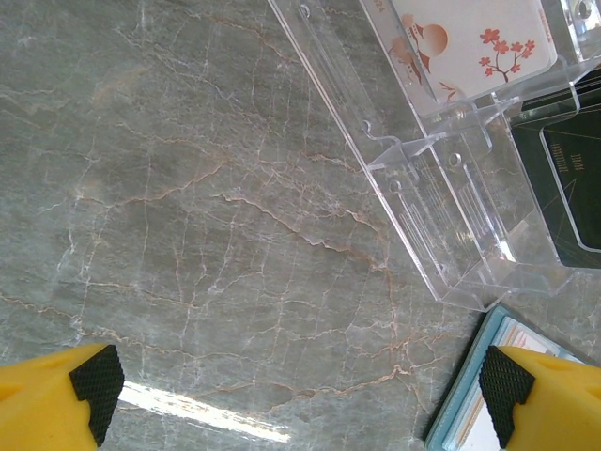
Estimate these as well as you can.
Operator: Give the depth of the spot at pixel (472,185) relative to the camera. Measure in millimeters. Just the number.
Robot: 227
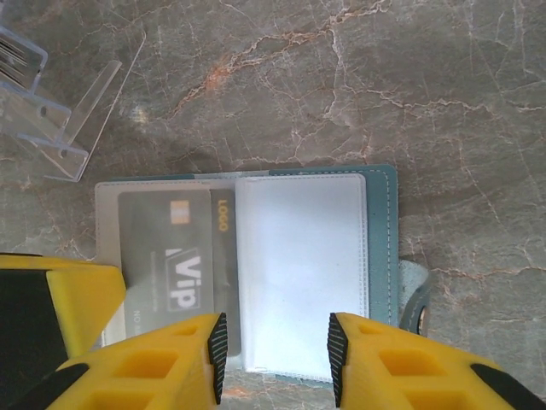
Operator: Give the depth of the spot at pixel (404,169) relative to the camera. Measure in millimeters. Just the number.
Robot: 144
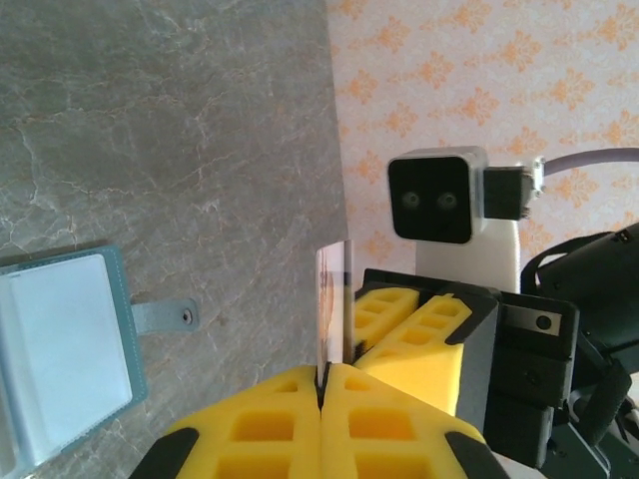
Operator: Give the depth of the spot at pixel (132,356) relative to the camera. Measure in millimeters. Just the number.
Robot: 249
